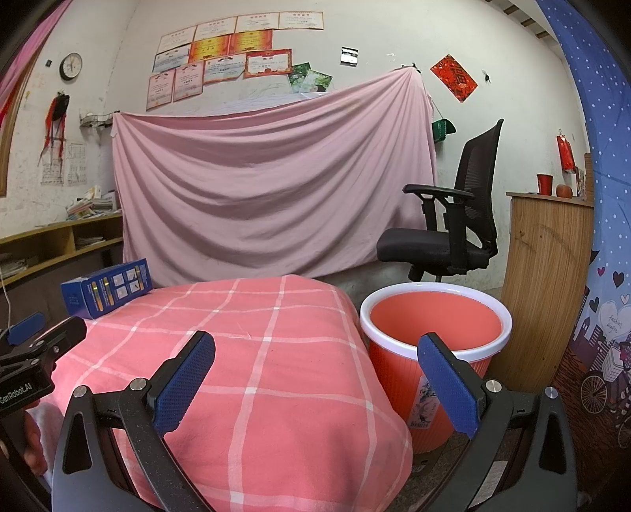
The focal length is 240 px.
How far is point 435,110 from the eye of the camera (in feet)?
3.634

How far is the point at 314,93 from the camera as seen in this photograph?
1106mm

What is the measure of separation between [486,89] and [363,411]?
216.2 cm

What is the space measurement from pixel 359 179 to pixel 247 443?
1248mm

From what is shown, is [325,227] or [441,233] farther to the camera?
[325,227]

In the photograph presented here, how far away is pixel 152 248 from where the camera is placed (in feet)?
3.660

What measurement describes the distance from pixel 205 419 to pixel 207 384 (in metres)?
0.045

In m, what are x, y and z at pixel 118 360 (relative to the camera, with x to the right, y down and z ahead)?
(-0.236, 0.119, 0.205)

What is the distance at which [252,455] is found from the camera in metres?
0.117

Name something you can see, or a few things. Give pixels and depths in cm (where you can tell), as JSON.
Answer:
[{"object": "black office chair", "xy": [454, 236], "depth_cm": 64.5}, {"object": "wooden cabinet", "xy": [544, 283]}]

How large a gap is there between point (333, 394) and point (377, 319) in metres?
0.260

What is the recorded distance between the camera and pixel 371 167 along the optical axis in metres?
1.187

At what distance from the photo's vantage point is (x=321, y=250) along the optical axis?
4.083 ft

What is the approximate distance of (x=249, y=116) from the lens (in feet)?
3.493

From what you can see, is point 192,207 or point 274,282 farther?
point 192,207

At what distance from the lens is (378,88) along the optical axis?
3.577 feet

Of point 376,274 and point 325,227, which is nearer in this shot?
point 325,227

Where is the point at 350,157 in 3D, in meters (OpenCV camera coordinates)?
(0.193, -0.554, 1.174)
